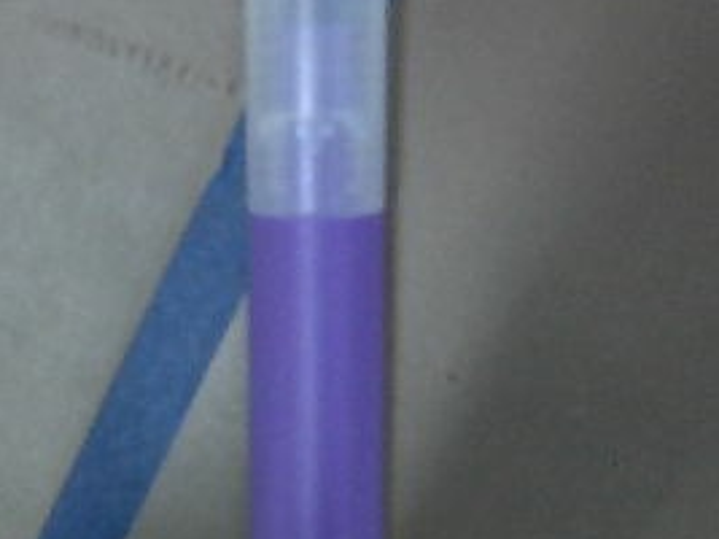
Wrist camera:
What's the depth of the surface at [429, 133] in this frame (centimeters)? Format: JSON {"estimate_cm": 15.2}
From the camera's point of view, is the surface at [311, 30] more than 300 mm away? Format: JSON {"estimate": false}
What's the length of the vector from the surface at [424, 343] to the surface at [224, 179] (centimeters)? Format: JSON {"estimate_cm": 3.2}
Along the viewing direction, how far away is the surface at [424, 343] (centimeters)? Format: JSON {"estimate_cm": 15.6}
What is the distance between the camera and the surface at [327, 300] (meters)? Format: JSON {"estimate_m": 0.143}
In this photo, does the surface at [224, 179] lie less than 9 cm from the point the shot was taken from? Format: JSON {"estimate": false}
